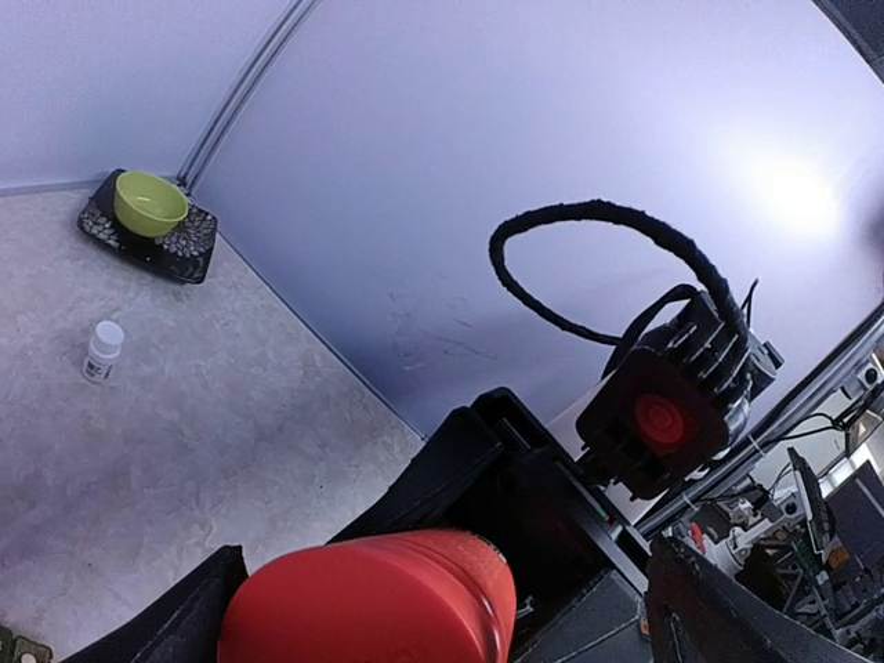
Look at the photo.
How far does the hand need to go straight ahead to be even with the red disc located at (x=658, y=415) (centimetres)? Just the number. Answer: 3.2
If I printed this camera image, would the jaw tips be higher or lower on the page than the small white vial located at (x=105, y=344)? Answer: lower
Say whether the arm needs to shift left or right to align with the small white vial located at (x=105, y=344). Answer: left
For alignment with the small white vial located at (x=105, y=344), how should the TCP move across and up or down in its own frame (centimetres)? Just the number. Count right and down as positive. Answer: (-30.9, 8.7)
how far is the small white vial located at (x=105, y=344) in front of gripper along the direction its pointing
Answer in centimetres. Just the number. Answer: 26.9
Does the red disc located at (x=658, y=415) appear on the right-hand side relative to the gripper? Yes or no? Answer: yes
